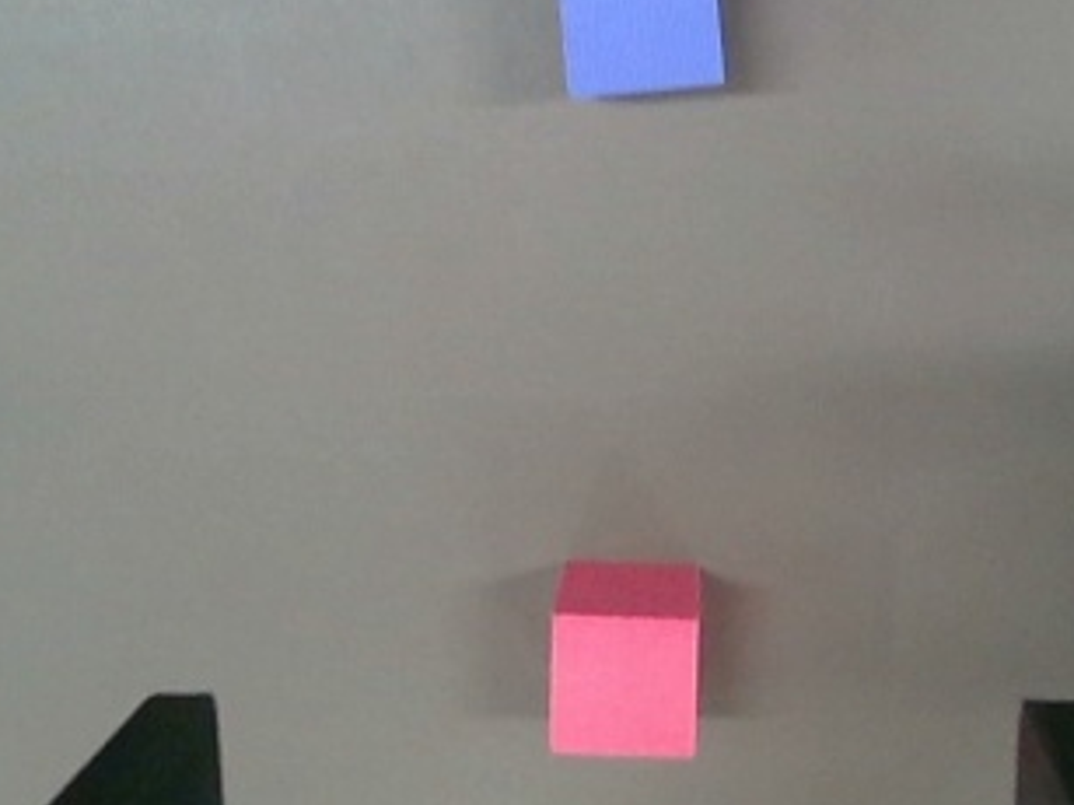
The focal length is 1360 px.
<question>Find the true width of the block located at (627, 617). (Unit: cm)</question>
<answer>Something like 5.9 cm.</answer>
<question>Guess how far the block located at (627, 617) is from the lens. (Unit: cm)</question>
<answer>It's about 55.4 cm away.</answer>
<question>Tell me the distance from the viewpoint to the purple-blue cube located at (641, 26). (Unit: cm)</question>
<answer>I'd say 51.4 cm.</answer>
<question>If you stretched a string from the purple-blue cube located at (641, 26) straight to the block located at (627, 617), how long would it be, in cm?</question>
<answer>It comes to 23.8 cm.</answer>
